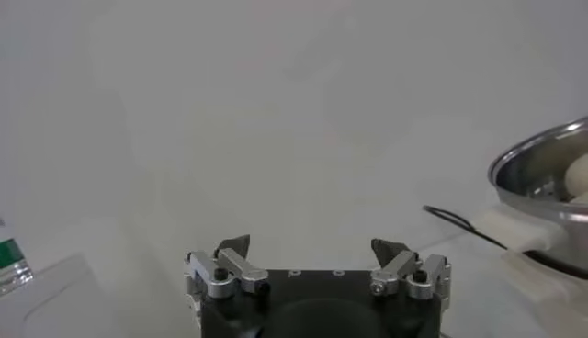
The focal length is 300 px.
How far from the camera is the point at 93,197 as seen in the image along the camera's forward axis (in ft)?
2.135

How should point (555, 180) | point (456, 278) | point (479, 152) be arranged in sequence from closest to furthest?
point (555, 180)
point (456, 278)
point (479, 152)

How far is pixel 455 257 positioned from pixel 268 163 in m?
0.429

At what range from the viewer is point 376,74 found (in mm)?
602

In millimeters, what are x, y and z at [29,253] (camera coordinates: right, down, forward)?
(-603, 188, 679)

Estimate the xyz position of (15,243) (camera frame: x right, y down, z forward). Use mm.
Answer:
(-455, 119, 485)

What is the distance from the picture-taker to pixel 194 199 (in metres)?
0.651

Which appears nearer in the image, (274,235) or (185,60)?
(185,60)

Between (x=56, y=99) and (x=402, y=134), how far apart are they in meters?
0.713

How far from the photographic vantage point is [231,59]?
23.36 inches

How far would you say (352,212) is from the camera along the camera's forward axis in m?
0.660

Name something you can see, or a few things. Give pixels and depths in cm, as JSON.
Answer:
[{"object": "steamer", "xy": [541, 174], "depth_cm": 41.3}]

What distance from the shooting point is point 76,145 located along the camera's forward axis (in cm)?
62.7

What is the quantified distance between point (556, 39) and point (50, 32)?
99.4cm

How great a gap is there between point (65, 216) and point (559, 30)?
1.094m

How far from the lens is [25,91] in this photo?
0.605m

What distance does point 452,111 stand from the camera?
619 mm

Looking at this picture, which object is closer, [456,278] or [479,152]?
[456,278]
